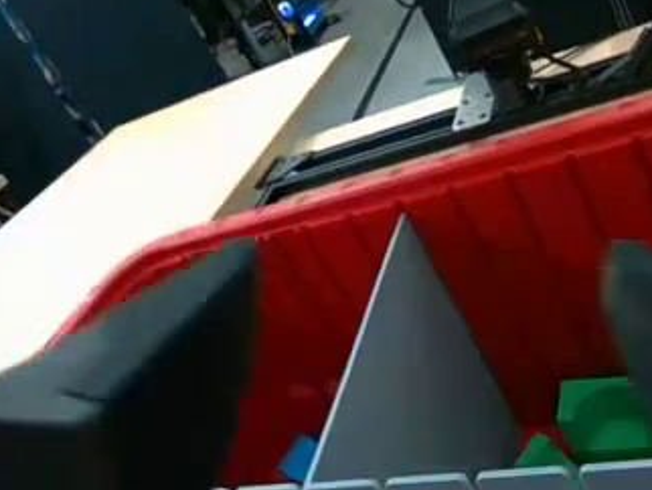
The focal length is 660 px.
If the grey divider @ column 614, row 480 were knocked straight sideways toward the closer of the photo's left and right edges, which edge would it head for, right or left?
Right
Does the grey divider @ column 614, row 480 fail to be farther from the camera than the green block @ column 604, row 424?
Yes
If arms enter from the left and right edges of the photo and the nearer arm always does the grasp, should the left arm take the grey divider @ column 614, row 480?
No
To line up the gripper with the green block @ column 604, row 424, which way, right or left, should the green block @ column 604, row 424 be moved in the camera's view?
Left
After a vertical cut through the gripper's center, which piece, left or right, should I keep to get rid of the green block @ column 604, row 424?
Left
